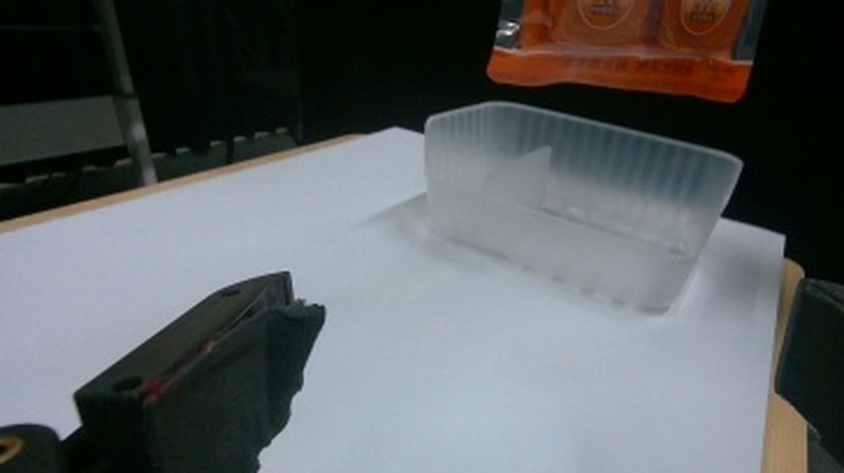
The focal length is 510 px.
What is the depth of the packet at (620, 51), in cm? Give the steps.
True span ≈ 16.4 cm
Opposite edges: (492, 51), (752, 51)
Span in pixels = 752 − 492 = 260 px
Distance = focal length × true span ÷ span in pixels = 510 × 16.4 ÷ 260 = 32.2 cm
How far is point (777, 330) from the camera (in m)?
0.37
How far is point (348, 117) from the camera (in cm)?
154.7
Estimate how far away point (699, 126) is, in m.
1.00
